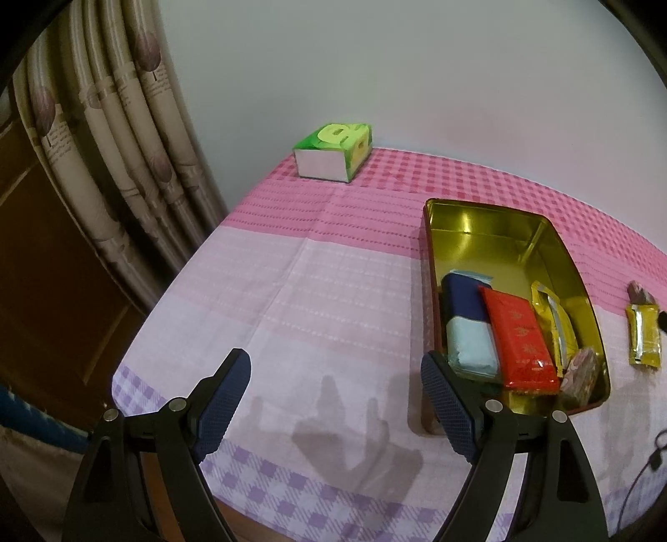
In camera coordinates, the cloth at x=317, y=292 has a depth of 0.261 m.
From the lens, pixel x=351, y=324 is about 0.234 m away.
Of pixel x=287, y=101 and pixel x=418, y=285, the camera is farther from pixel x=287, y=101.
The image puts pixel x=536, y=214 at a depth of 0.237 m.
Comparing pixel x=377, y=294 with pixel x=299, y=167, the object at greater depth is pixel x=299, y=167.
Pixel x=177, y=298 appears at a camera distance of 0.273 m.
